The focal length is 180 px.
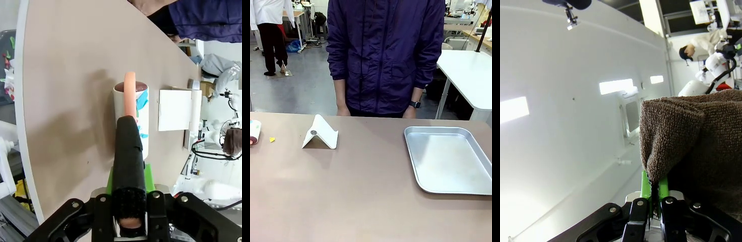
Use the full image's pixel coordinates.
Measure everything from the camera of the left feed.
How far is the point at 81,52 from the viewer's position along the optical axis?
0.18 metres

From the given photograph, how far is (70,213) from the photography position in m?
0.09

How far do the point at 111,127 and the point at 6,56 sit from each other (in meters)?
0.53

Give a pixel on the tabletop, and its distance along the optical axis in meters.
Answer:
(62, 80), 0.165 meters

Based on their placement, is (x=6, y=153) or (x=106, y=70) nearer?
(x=106, y=70)

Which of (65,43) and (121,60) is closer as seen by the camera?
(65,43)

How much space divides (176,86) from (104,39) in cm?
42.0

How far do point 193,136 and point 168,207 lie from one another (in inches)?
42.90

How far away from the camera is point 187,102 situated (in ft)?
1.44

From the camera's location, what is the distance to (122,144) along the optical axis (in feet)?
0.46

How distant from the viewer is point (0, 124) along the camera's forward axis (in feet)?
1.14

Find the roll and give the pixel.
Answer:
(140, 116)

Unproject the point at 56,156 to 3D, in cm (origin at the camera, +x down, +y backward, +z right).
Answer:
(3.5, -16.8, -6.3)

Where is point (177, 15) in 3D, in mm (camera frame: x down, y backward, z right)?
(-371, -540, 191)

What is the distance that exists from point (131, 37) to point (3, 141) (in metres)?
0.27

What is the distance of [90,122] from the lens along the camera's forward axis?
8.29 inches

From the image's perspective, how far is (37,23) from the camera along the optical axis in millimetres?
128

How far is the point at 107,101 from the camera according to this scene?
0.776 ft

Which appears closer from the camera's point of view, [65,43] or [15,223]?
[65,43]
